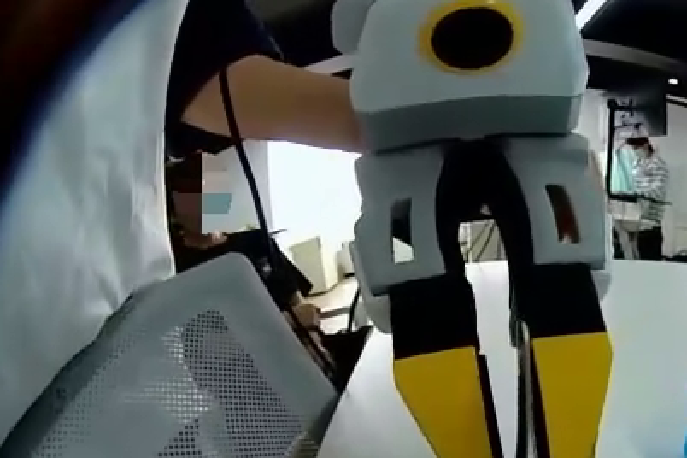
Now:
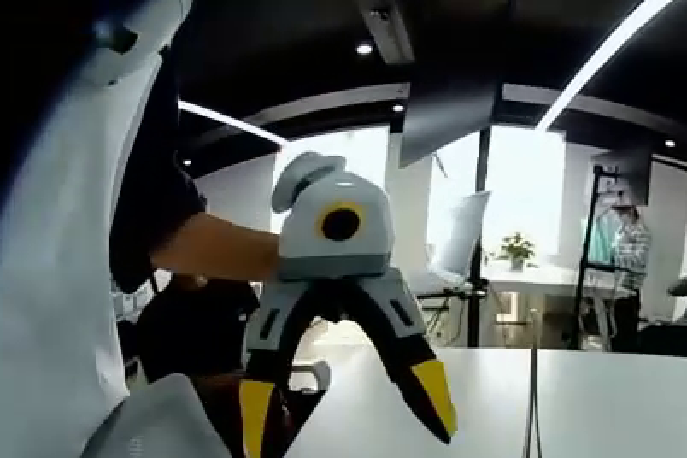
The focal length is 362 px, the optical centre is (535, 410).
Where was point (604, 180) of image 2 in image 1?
[619, 114]
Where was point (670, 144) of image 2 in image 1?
[673, 82]
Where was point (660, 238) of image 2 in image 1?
[675, 172]
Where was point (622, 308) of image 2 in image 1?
[646, 241]
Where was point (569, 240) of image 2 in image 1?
hidden
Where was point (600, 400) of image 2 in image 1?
[678, 293]
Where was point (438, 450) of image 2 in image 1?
hidden
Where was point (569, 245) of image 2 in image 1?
hidden
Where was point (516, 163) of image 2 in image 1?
hidden
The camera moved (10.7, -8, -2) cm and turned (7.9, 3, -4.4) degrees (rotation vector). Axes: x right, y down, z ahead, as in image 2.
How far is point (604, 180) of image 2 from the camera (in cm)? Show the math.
In image 1: (619, 114)
Lens distortion: too large to triangulate
Depth by eye ≈ 167.8 cm
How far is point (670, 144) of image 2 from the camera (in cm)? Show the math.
In image 1: (673, 82)
Lens distortion: too large to triangulate
Depth by eye ≈ 321.9 cm
